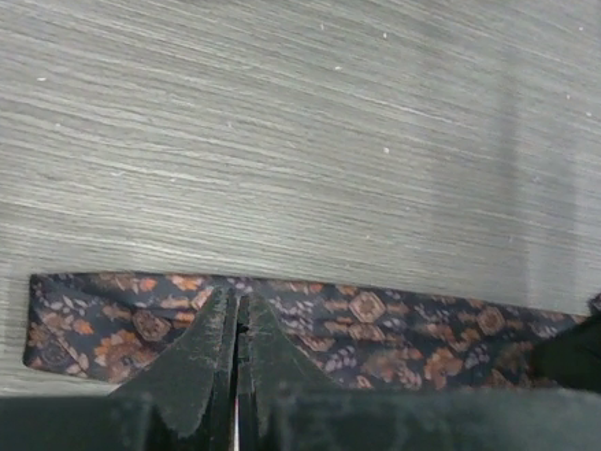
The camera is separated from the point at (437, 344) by 33.4 cm.
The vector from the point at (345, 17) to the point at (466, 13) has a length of 9.3 cm.
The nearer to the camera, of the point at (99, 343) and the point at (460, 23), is the point at (99, 343).
